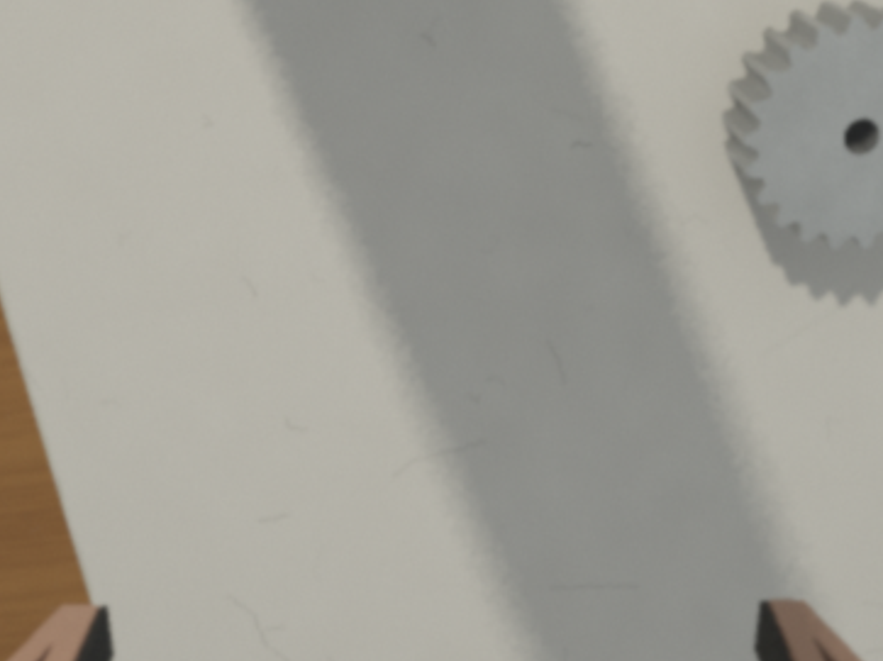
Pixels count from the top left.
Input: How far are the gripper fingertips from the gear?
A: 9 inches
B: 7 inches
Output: B
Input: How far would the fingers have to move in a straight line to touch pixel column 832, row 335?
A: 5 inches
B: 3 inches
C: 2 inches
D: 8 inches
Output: D
